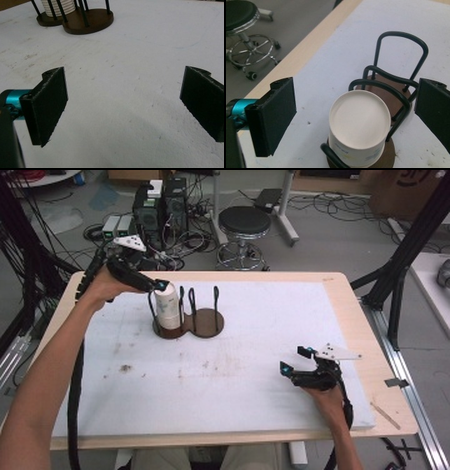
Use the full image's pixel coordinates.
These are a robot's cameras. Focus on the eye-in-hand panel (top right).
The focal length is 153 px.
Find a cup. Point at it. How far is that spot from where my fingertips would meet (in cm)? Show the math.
Where the fingertips would meet: at (354, 94), depth ~ 11.4 cm
Cup: at (357, 126), depth ~ 12.7 cm
Forward = object depth - fingertip depth = 12.7 - 11.4 = 1.3 cm
Right of the fingertips ~ 0.4 cm
Down from the fingertips ~ 2.8 cm
Total distance = sqrt(forward**2 + right**2 + down**2) = sqrt(1.3**2 + 0.4**2 + 2.8**2) = 3.1 cm
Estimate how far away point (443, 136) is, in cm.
7.8
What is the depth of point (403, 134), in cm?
25.7
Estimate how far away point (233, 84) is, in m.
1.136
